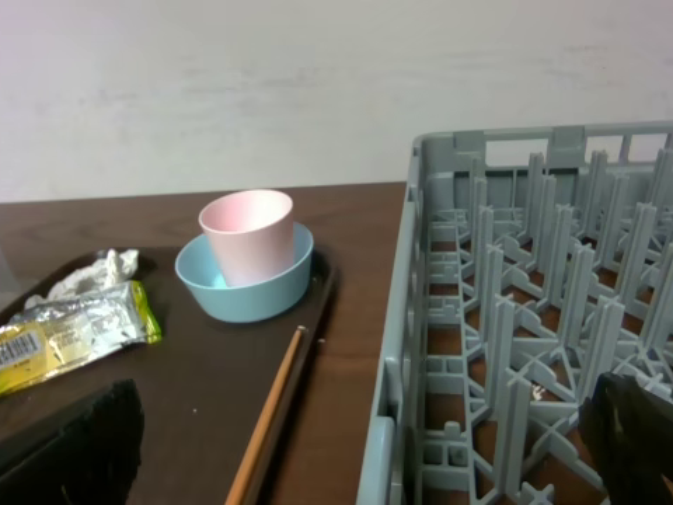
(1) How far across, left or right, is the light blue bowl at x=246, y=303 from the jaws in inches? Digits only. Use signs: + is right.
Solution: -3.5
(2) Is the gap between the fingertips and the pink cup smaller than 16 inches? Return a boolean.
Solution: True
(3) what depth is the light blue bowl at
Give it in inches. Digits only.
Solution: 14.2
